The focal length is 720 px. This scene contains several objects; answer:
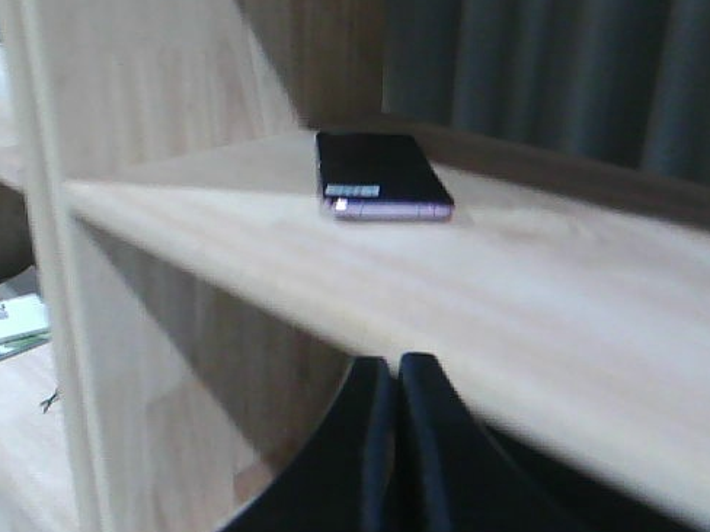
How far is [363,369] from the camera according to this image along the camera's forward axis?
109mm

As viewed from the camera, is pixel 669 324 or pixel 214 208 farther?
pixel 214 208

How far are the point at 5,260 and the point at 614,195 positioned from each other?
915mm

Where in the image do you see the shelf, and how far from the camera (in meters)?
(537, 297), 0.314 meters

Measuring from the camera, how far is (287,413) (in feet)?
2.21

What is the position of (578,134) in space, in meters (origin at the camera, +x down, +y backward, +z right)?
(-0.111, -0.596, 0.188)

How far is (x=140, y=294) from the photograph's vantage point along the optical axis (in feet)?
1.68

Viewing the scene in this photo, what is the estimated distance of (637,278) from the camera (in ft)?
1.09

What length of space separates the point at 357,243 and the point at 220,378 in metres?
0.27

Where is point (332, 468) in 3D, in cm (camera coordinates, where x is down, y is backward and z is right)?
(2.3, -8.3, -0.2)

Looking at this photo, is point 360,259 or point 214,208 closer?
point 360,259

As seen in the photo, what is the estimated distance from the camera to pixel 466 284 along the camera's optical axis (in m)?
0.33

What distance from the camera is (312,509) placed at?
0.07 metres

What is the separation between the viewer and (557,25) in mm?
606

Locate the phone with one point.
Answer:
[379,173]

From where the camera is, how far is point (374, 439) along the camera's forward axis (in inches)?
3.51

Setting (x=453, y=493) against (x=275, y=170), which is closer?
(x=453, y=493)

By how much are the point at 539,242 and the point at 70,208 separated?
27.9 cm

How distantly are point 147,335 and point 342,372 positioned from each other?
0.24 m
